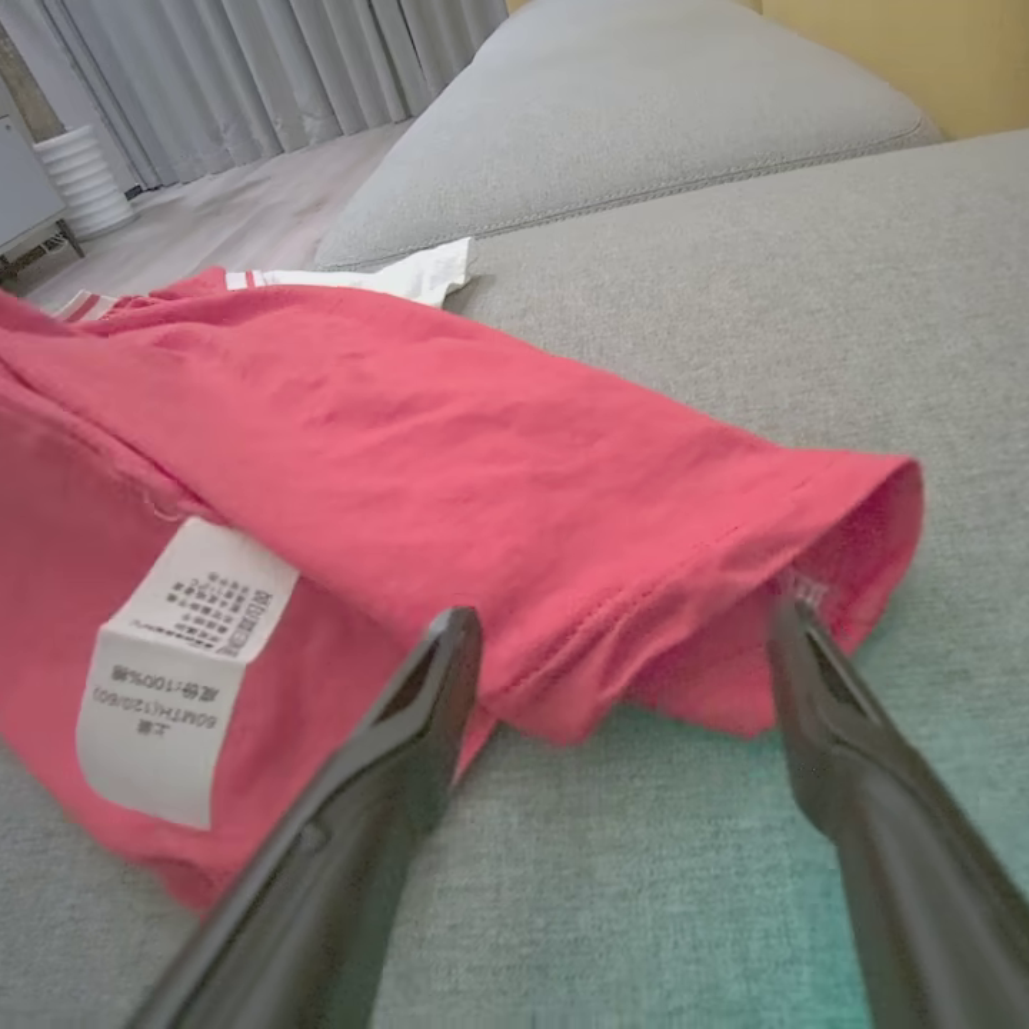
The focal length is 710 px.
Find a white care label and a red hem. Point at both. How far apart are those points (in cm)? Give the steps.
White care label: at (177, 665), depth ≈ 13.4 cm
Red hem: at (696, 573), depth ≈ 13.4 cm
Gap across the image ≈ 10.1 cm
Depth gap = 13.4 − 13.4 = 0.0 cm
Total distance = √(gap across the image² + depth gap²) = √(10.1² + 0.0²) = 10.1 cm
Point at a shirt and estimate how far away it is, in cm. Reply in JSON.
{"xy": [339, 429], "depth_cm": 18.8}
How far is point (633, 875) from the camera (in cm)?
12.8
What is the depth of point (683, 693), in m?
0.137
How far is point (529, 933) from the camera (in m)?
0.126
